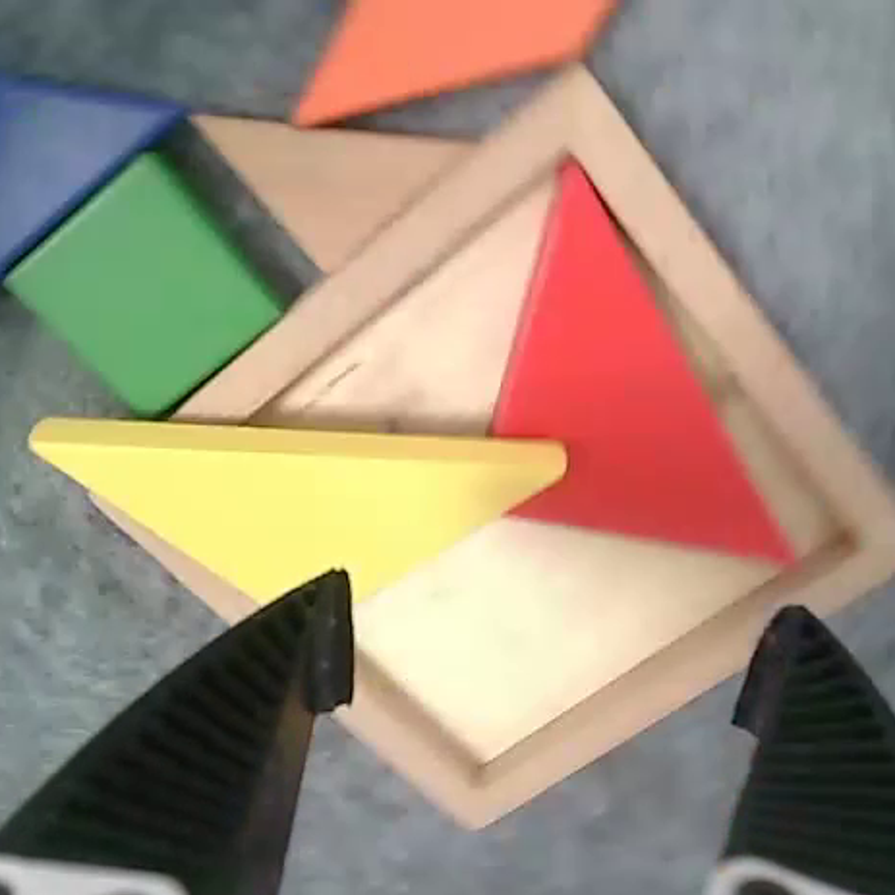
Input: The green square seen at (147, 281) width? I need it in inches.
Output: 1.5 in
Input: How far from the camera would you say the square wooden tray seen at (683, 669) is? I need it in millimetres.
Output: 199 mm
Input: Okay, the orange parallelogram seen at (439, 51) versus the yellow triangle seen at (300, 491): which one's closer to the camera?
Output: the orange parallelogram
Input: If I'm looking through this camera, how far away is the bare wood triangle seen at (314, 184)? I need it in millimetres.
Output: 164 mm
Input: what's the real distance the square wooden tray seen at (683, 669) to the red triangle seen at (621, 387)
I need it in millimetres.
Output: 69 mm
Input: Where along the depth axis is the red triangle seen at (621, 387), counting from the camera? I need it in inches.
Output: 6.9 in
